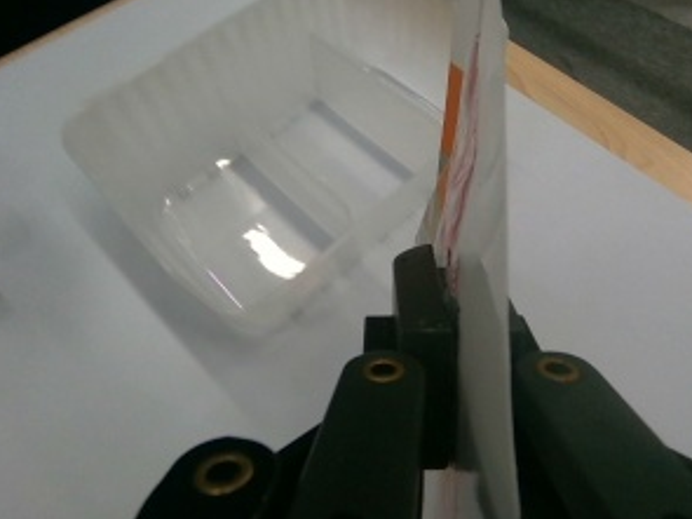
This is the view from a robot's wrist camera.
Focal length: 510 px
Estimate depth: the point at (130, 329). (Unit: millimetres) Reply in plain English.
Along the camera's viewing axis, the point at (130, 329) is 324 millimetres out.

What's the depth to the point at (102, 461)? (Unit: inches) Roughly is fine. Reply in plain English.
Relative to the camera, the point at (102, 461) sits at a depth of 11 inches.

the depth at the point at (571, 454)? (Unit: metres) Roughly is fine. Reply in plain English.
Measured from the camera, the point at (571, 454) is 0.05 metres away.

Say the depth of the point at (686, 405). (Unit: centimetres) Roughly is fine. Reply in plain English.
The point at (686, 405) has a depth from the camera of 27 centimetres.

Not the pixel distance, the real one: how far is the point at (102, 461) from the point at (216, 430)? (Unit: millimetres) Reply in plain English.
The 3D distance between the point at (102, 461) and the point at (216, 430) comes to 63 millimetres.

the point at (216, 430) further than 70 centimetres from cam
No

